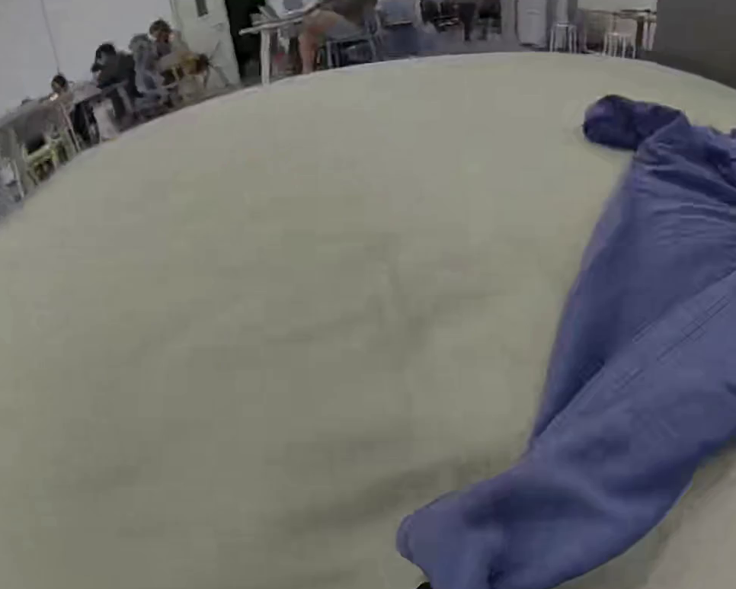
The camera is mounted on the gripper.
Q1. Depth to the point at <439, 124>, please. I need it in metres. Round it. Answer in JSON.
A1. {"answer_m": 0.52}

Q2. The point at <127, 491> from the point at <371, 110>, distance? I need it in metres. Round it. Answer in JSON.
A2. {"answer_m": 0.60}

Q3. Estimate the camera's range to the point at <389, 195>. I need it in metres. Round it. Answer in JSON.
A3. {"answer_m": 0.35}

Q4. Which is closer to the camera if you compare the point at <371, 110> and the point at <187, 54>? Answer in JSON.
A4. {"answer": "point at <371, 110>"}

